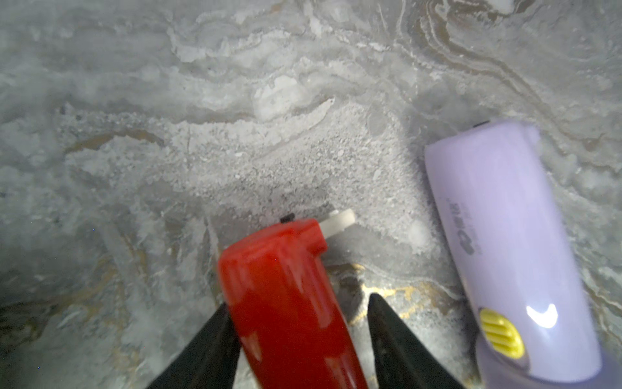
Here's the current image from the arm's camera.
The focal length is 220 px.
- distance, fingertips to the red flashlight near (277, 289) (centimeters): 3.0
